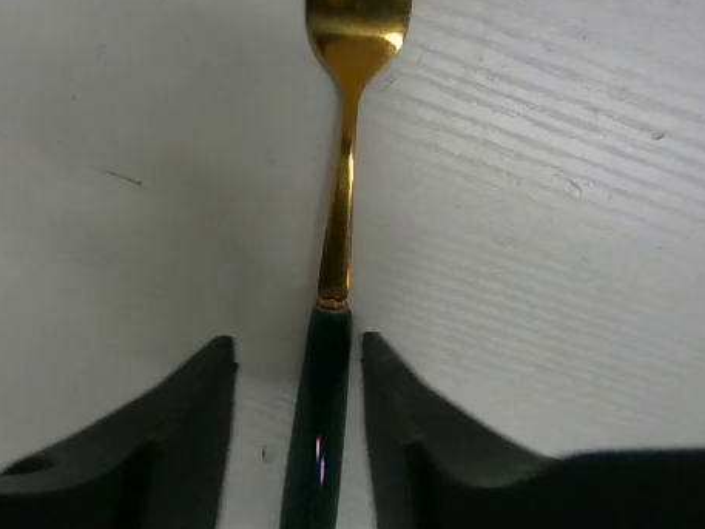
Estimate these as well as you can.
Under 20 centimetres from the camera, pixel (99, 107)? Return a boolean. True
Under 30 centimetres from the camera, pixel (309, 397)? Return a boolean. True
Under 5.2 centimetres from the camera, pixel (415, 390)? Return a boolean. False
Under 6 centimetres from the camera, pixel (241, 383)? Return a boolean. False
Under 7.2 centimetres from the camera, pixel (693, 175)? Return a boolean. False
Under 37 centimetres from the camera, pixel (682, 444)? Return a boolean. True
